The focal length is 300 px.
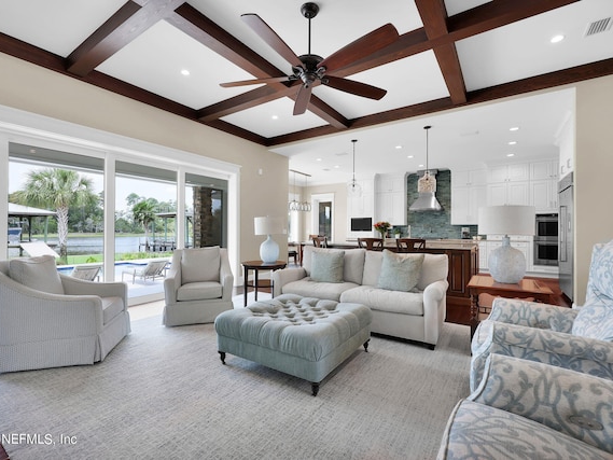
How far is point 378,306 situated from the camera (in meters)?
2.97

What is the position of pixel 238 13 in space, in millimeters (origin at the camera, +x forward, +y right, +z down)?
(2487, -567, -1808)

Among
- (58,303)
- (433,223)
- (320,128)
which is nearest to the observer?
(58,303)

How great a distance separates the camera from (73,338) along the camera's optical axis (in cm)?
232

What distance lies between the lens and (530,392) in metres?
1.03

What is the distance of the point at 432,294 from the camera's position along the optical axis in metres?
2.73

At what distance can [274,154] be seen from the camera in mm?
6308

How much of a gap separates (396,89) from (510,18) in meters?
1.64

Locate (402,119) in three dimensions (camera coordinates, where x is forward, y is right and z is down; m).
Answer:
(4.52, 1.44, -1.67)

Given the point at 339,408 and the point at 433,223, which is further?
the point at 433,223

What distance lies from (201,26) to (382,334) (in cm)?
329

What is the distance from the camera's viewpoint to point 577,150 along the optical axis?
346 cm

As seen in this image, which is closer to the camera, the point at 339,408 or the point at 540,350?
the point at 540,350

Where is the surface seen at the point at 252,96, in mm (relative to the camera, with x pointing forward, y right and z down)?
(3952, -715, -1771)

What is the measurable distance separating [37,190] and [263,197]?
3.45 meters

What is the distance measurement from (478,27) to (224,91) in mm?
2919

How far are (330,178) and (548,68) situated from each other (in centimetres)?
658

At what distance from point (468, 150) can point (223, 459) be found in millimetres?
6608

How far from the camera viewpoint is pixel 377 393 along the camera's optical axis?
203 cm

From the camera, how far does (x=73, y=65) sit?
311 centimetres

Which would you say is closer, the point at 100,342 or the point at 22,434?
the point at 22,434

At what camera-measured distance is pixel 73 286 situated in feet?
9.19

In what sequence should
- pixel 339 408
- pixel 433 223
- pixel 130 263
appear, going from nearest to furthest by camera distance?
pixel 339 408
pixel 130 263
pixel 433 223
